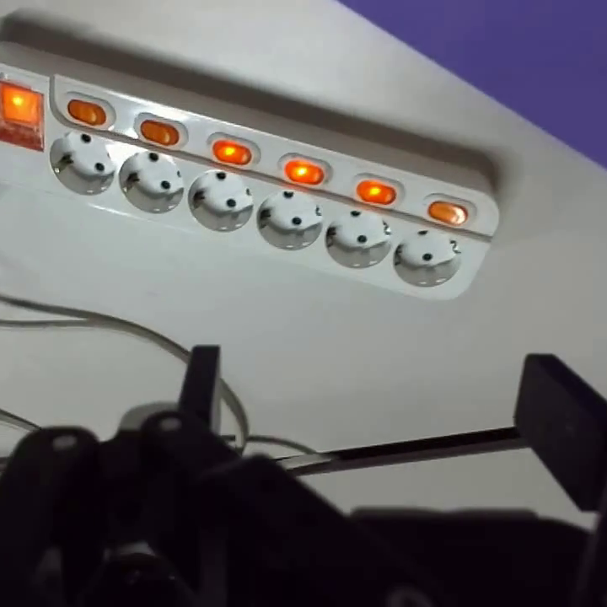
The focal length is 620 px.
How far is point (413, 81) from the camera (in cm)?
34.6
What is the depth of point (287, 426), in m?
0.522
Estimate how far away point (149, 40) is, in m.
0.351
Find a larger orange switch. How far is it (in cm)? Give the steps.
Position in the image: (15, 114)
Opposite edges: (15, 83), (15, 144)
Span in the image = 144 − 83 = 61 px
Physical span ≈ 3.3 cm
Distance = focal length × physical span / span in the image = 620 × 3.3 / 61 = 33.5 cm
